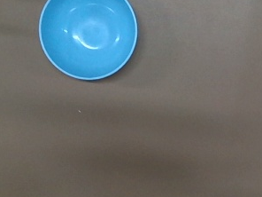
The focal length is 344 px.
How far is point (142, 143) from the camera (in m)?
0.536
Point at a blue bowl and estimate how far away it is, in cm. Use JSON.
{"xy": [88, 30], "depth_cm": 50.3}
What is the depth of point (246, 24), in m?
0.517
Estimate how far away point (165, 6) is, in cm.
51.3
